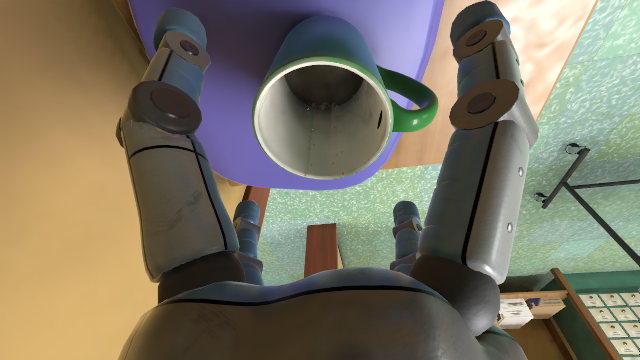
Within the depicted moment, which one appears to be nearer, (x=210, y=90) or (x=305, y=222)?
(x=210, y=90)

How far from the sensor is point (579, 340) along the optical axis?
2213mm

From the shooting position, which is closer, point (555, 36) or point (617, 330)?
point (555, 36)

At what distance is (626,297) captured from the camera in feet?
6.937

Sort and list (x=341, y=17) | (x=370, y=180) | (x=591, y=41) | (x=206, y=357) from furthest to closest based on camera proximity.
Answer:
(x=370, y=180) → (x=591, y=41) → (x=341, y=17) → (x=206, y=357)

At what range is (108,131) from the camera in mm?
191

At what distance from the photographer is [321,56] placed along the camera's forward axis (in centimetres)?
11.0

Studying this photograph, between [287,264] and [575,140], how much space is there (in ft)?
7.293

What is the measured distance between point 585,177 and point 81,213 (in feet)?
7.145

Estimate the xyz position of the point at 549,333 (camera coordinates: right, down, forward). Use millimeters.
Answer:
(2298, 1537, 2430)

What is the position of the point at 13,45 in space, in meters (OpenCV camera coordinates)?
(-0.178, -0.078, 0.141)

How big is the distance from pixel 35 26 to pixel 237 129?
14.3 centimetres

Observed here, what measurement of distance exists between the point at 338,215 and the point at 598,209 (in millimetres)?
1777

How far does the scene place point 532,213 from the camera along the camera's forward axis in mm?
1709

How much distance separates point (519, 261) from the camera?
220.4 cm

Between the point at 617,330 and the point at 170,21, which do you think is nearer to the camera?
the point at 170,21

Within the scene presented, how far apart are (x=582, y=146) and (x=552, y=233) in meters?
1.005

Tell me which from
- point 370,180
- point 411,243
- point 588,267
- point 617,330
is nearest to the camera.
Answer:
point 411,243

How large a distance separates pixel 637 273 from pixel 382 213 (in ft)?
8.595

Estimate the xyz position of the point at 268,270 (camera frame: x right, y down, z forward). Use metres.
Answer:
(-0.520, 0.914, 2.451)

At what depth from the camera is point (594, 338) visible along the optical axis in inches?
81.15

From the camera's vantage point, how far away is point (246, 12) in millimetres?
179

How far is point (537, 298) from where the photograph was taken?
7.314 feet
